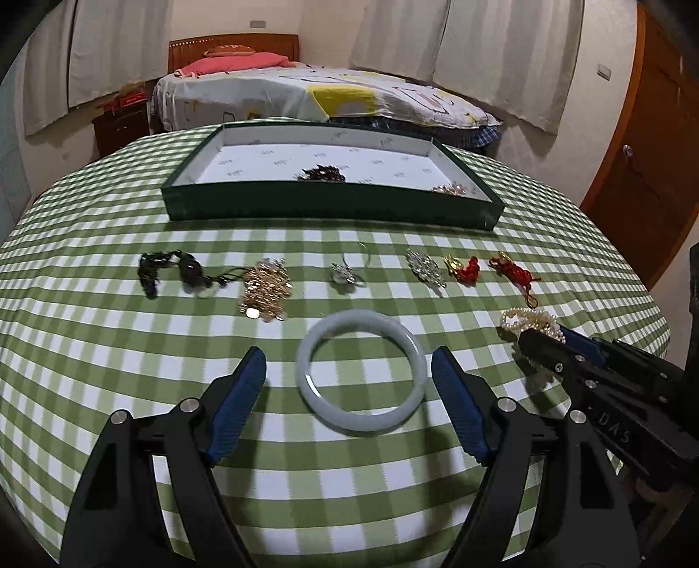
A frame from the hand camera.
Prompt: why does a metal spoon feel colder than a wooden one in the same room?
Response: metal conducts heat away from your hand faster than wood does.

Prompt: Checking: how far is the spot at [354, 220] from my camera right now in cm? A rough figure will do.
Response: Approx. 23 centimeters.

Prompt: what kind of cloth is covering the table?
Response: a green and white checkered tablecloth

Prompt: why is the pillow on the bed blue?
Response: it isn't blue, it's red

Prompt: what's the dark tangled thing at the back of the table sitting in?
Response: it's in the white tray with the dark green rim.

Prompt: Give me the depth of the spot at [257, 62]. Measure in cm. A rough figure will do.
Response: Approx. 147 centimeters.

Prompt: From where the camera is, is the bed located at [328, 96] the more distant one compared to the green tray located at [332, 206]?
Response: Yep.

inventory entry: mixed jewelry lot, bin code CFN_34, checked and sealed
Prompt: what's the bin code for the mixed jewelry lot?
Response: the bin code is CFN_34.

Prompt: What's the straight distance from the spot at [354, 220] over to the bed located at [328, 96] in cm? A rough figure will do.
Response: Approx. 48 centimeters.

